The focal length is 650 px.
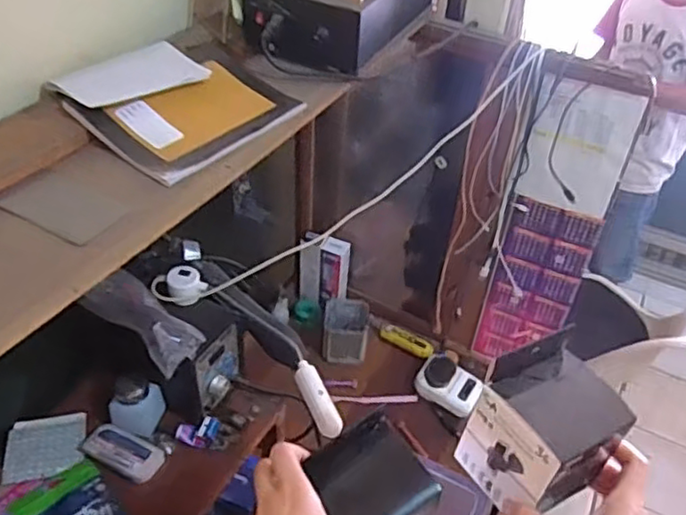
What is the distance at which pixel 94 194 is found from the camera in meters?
0.613

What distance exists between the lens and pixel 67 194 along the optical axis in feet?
2.021

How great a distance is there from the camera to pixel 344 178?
159.5 centimetres

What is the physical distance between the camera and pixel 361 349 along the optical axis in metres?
1.383

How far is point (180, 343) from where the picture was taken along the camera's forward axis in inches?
29.89

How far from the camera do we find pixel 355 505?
1.696 ft

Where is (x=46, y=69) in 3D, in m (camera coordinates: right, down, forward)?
(-0.385, -0.243, 0.841)

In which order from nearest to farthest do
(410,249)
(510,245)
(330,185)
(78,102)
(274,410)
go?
(78,102), (274,410), (510,245), (410,249), (330,185)

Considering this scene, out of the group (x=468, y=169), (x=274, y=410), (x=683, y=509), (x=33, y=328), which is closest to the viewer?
(x=33, y=328)

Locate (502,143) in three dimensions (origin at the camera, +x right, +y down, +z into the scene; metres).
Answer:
(0.249, -0.179, 1.012)

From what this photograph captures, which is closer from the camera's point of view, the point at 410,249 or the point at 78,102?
the point at 78,102

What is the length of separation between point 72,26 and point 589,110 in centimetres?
73.5

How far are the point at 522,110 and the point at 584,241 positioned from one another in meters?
0.282

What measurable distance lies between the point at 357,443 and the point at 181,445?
15.29 inches

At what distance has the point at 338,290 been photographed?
1.447 meters

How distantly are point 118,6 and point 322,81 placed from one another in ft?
1.017

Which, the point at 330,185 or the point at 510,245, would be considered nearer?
the point at 510,245

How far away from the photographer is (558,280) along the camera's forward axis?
119.4 centimetres

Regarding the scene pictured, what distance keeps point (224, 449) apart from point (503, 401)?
497mm

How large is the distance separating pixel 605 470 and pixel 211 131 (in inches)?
19.61

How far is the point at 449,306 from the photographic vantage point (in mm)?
1305

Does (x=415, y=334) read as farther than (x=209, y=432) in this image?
Yes

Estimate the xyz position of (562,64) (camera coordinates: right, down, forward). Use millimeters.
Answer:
(311, -273, 918)
